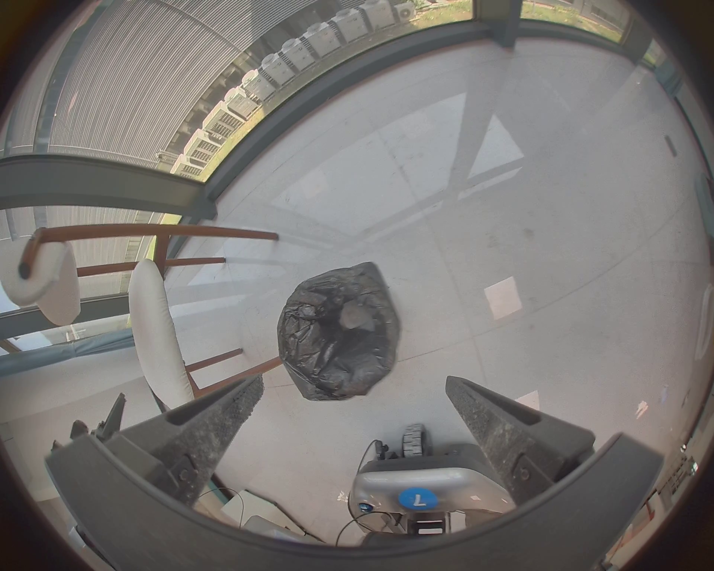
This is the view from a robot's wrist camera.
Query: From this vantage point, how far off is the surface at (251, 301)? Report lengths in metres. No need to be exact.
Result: ~0.73 metres
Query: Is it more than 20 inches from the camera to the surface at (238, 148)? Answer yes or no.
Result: Yes
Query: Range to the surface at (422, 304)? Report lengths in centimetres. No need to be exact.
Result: ~51 centimetres
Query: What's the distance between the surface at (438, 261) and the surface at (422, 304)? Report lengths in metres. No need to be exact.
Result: ~0.12 metres
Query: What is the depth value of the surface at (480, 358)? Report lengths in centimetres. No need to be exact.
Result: ~47 centimetres
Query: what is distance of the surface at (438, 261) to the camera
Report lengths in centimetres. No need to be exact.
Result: ~48 centimetres
